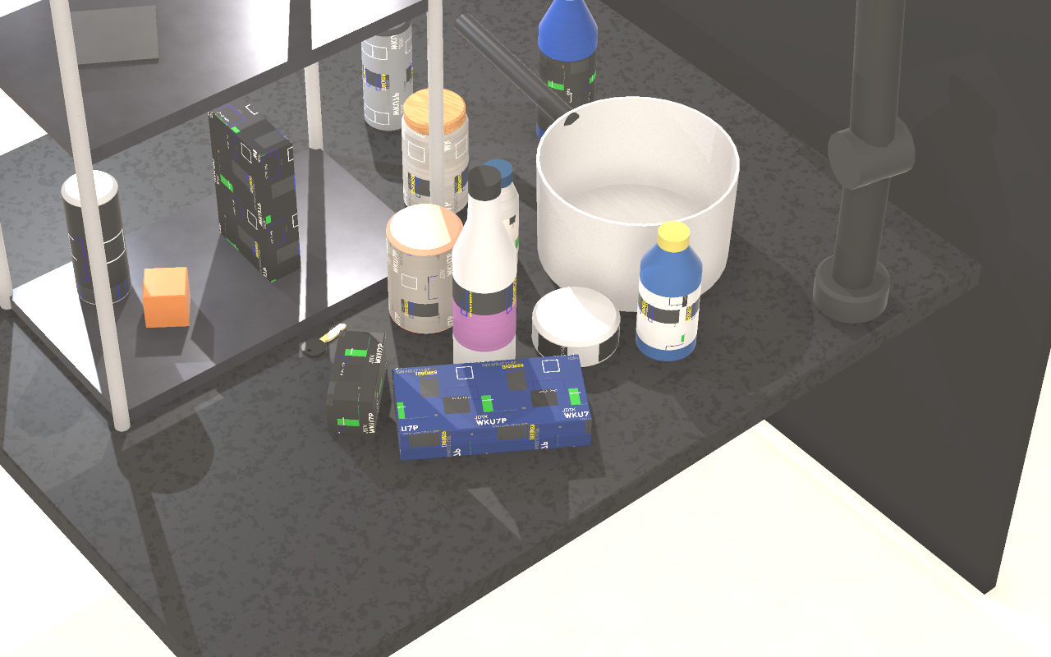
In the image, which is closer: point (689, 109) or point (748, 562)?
point (689, 109)

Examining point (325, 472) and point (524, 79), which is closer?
point (325, 472)

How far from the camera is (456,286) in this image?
2.192 meters

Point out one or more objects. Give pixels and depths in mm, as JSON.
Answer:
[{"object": "pot", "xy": [621, 181], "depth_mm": 2463}, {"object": "can", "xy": [387, 76], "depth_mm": 2475}]

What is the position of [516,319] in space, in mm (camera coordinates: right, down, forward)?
(-8, -8, 2321)

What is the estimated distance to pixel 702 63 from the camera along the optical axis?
111.23 inches

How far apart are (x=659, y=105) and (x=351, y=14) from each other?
0.397 m

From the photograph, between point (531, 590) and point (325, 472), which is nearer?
point (325, 472)

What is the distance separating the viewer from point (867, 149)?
7.164 feet

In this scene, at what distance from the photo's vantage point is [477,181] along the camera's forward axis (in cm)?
211.5

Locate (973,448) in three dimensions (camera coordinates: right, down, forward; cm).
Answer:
(52.0, 14.0, 274.5)

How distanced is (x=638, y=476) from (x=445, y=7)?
0.751 meters

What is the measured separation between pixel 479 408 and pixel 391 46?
46.3 centimetres

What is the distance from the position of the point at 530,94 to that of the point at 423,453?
42.6 cm

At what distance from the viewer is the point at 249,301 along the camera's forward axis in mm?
2312

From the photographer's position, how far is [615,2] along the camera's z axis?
2910mm

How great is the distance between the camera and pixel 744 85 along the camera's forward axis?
9.120 feet

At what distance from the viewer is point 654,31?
2.873 metres
